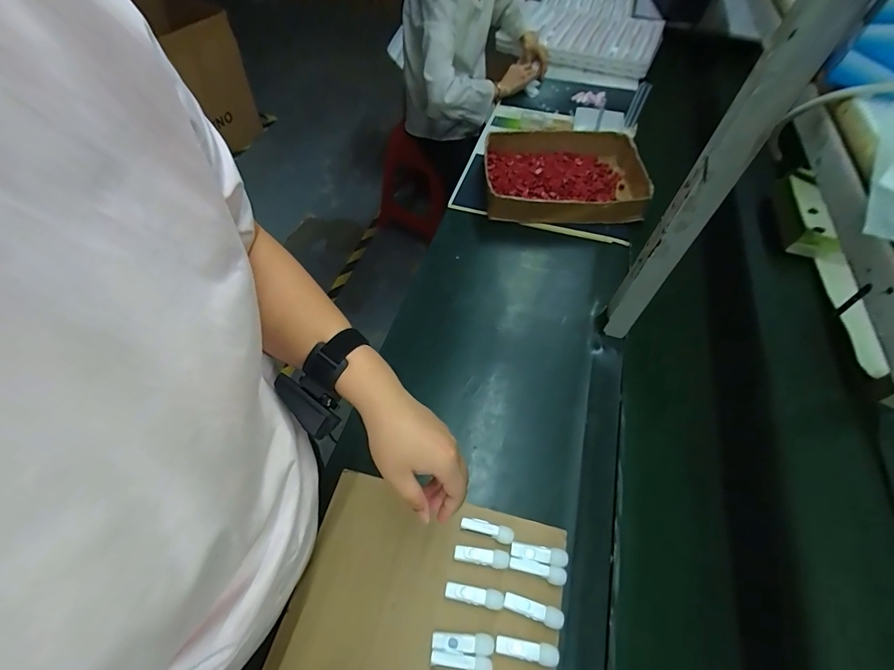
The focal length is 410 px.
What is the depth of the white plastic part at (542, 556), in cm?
48.5
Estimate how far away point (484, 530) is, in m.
0.497
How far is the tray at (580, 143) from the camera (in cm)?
96.0
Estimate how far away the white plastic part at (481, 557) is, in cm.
48.7
